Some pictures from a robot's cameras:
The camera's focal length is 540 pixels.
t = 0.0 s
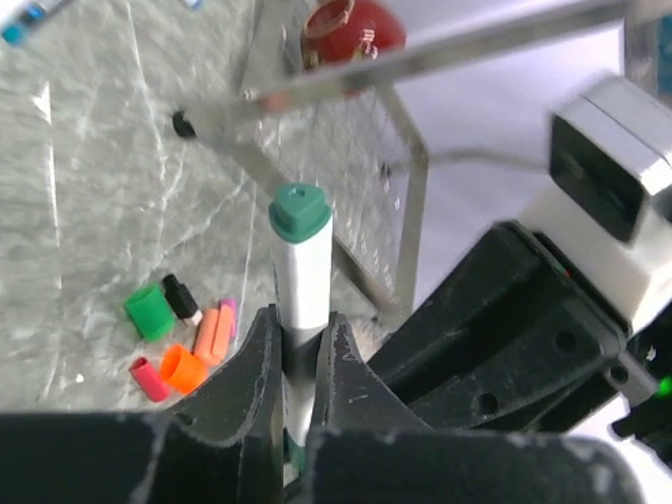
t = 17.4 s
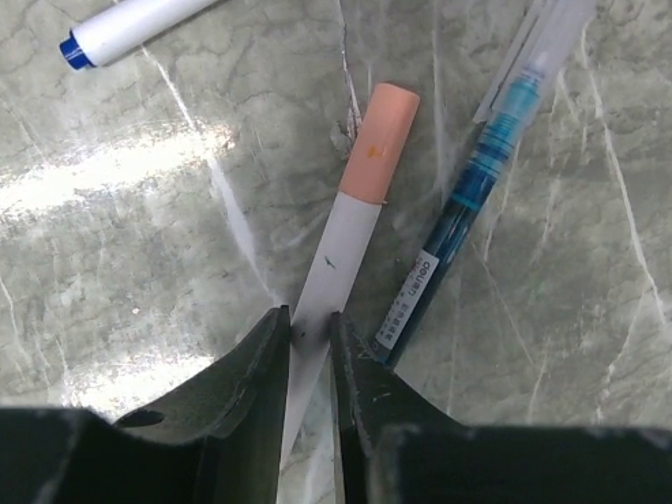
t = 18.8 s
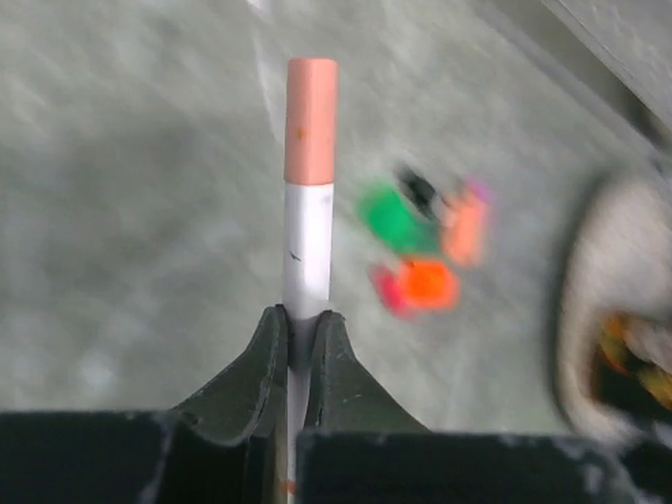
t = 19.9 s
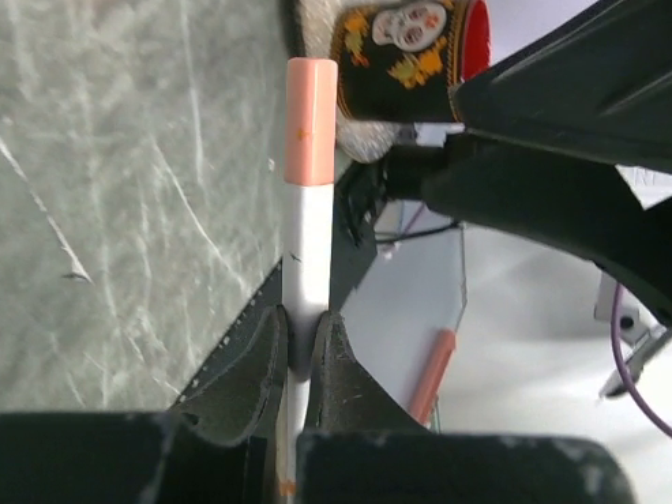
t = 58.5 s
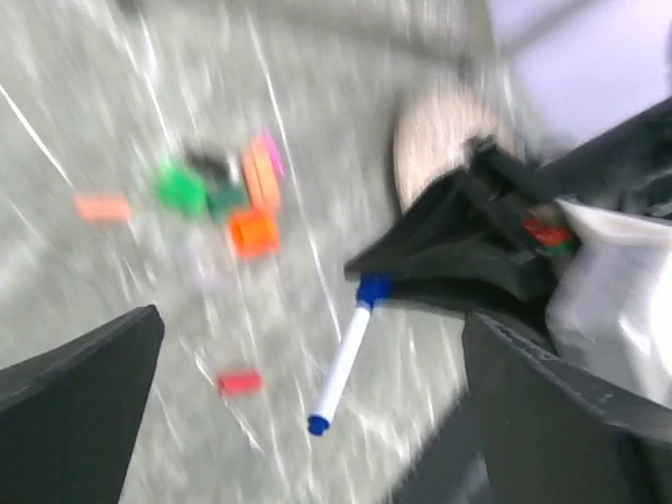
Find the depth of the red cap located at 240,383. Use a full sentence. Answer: The distance from the camera to the red cap located at 240,383 comes out to 0.370 m.
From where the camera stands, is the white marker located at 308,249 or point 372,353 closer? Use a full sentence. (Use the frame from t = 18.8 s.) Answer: Checking the white marker located at 308,249 against point 372,353, the one with less depth is the white marker located at 308,249.
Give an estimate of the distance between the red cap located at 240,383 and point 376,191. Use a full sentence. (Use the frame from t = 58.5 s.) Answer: Point 376,191 lies at a distance from the red cap located at 240,383 of about 0.229 m.
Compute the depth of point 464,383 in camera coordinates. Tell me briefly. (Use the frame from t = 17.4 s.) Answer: The camera is separated from point 464,383 by 0.170 m.
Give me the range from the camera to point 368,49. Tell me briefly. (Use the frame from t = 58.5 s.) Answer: The distance from the camera to point 368,49 is 0.550 m.
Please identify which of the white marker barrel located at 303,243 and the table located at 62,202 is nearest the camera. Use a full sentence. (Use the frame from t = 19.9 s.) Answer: Comparing the white marker barrel located at 303,243 with the table located at 62,202, the nearer to the camera is the white marker barrel.
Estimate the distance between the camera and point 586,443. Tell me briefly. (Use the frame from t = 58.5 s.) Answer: In camera coordinates, point 586,443 has a depth of 0.077 m.
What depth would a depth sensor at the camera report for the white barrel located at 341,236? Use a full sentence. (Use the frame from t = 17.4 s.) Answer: The depth at the white barrel located at 341,236 is 0.147 m.
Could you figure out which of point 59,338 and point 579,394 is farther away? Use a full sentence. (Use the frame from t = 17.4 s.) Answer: Ranking point 59,338 and point 579,394 by depth, the farther comes out as point 579,394.
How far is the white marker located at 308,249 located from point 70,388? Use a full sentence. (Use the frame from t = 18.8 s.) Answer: The vector from the white marker located at 308,249 to point 70,388 has a length of 0.147 m.
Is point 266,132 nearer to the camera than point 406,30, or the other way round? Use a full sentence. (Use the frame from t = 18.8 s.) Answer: Between point 406,30 and point 266,132, the one more in the foreground is point 266,132.
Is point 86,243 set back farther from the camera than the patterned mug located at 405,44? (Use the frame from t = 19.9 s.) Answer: No
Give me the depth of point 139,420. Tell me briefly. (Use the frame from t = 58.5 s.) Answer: The distance from the camera to point 139,420 is 0.135 m.
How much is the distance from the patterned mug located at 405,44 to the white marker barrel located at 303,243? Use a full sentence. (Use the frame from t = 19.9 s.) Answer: The segment joining the patterned mug located at 405,44 and the white marker barrel located at 303,243 has a length of 0.335 m.
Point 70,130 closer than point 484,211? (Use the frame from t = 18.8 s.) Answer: Yes
